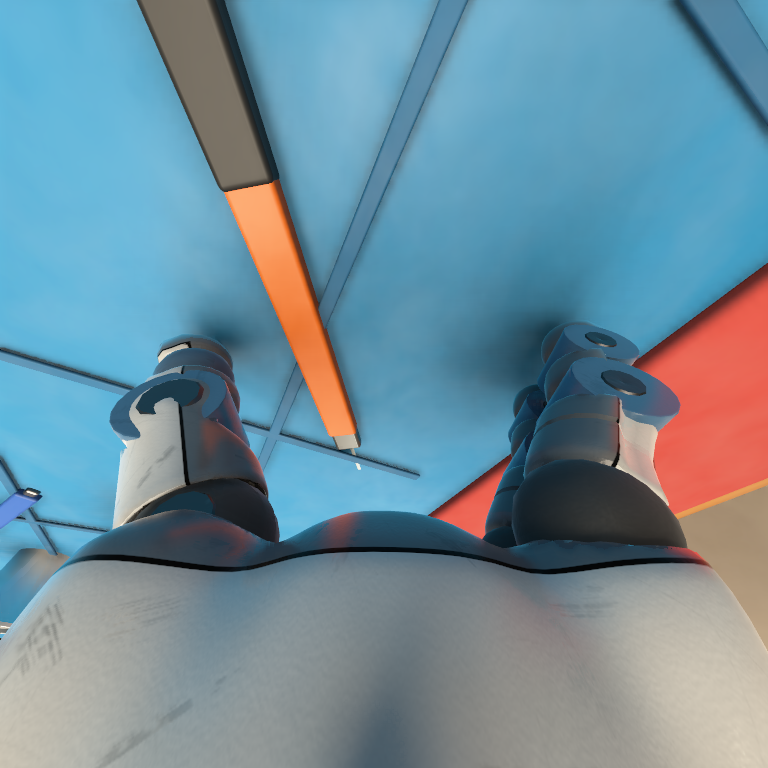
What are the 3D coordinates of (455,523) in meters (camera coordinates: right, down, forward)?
(0.058, 0.114, 0.223)

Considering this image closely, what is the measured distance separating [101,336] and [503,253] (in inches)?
6.70

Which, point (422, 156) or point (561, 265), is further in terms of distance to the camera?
point (561, 265)

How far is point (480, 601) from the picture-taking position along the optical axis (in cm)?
2.9

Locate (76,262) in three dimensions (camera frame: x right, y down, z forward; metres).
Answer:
(-0.112, -0.044, 0.100)

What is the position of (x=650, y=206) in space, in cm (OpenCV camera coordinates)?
(8.8, -5.9, 9.1)

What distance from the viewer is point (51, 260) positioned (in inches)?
3.91

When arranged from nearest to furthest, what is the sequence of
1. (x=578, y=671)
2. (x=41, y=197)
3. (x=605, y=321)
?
(x=578, y=671)
(x=41, y=197)
(x=605, y=321)

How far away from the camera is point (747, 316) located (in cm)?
10.8

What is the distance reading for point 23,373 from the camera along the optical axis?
132mm

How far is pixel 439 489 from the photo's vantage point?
20.4cm

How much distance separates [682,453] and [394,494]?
18.3cm

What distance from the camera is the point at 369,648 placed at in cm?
2.5

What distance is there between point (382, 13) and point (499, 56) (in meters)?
0.03

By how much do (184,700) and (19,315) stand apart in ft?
0.55

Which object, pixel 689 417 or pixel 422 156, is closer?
pixel 422 156

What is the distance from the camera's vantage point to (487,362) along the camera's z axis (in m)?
0.13

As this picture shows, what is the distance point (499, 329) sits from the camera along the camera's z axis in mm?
119

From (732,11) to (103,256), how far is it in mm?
190

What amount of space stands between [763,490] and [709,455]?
136.8 cm

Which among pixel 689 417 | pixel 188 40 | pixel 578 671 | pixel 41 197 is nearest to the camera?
pixel 578 671

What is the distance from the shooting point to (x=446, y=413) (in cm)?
15.2
